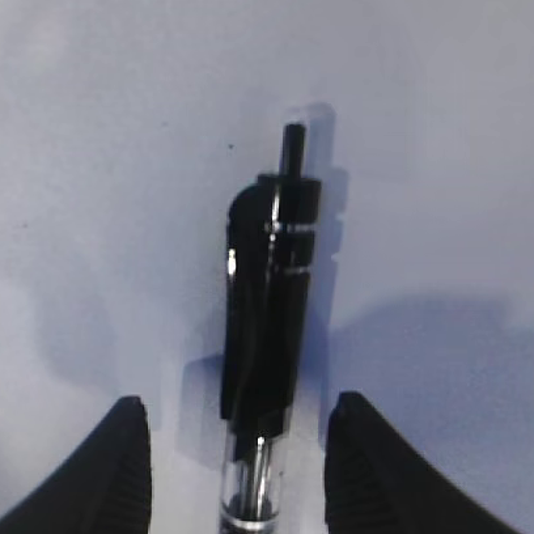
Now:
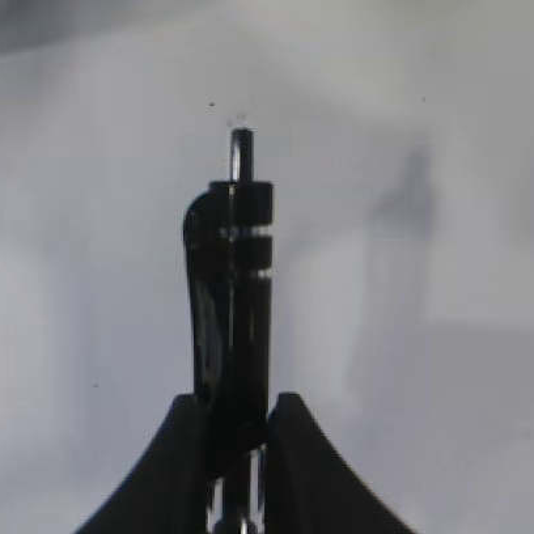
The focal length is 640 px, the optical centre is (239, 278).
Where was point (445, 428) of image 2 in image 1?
out of view
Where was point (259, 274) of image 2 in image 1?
moved
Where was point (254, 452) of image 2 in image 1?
moved
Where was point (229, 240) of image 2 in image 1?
moved
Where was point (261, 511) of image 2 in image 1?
moved
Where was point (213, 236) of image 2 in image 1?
moved
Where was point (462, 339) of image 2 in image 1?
out of view
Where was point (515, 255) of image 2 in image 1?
out of view
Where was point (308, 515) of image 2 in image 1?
on the gripper
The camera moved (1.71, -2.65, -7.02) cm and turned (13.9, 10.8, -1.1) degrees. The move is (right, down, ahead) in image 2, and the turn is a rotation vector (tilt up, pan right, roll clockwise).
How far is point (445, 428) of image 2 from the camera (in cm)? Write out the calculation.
In image 1: out of view, so can't triangulate
Estimated depth ~ 19.4 cm
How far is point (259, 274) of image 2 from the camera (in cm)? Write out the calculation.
In image 1: it moved, so can't triangulate
Estimated depth ~ 10.7 cm
